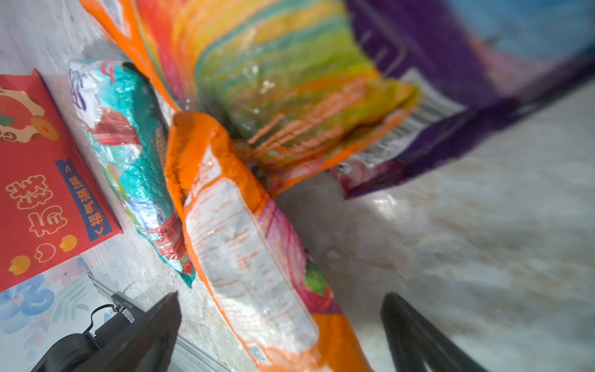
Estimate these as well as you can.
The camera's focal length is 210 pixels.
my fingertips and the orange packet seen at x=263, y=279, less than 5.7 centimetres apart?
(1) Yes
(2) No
1
